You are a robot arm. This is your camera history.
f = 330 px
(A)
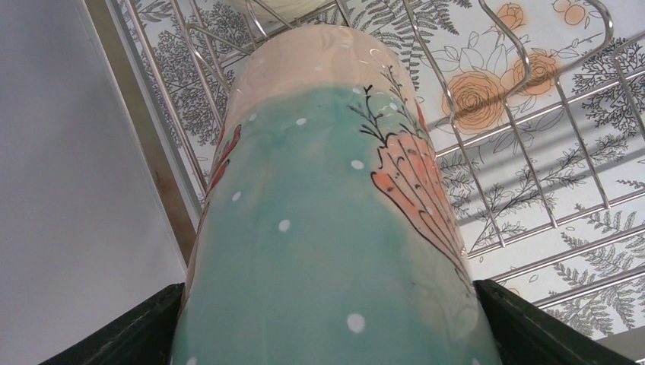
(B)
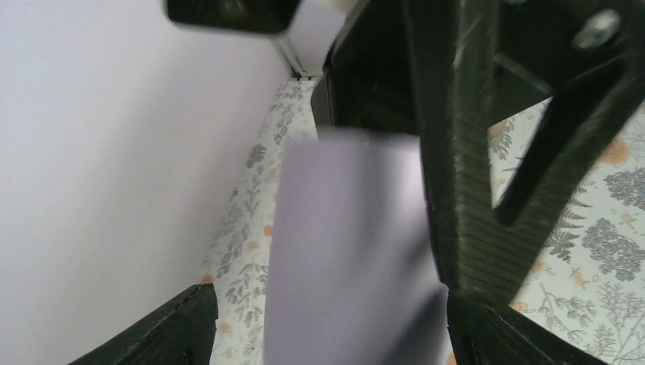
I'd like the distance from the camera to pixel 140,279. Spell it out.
forty-nine centimetres
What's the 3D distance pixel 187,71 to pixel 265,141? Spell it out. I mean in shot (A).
nineteen centimetres
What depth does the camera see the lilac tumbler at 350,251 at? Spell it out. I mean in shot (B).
nine centimetres
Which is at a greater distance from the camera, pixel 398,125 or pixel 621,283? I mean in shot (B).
pixel 621,283
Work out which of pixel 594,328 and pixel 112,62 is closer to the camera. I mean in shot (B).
pixel 594,328
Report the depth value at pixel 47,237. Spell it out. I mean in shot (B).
thirty-eight centimetres
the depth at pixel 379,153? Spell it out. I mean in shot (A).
eight centimetres
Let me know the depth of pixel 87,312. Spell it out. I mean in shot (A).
nineteen centimetres
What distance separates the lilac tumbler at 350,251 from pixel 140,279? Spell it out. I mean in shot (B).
fifty-one centimetres
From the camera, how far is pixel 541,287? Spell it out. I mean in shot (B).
forty centimetres
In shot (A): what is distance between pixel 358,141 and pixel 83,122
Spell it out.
twenty-four centimetres
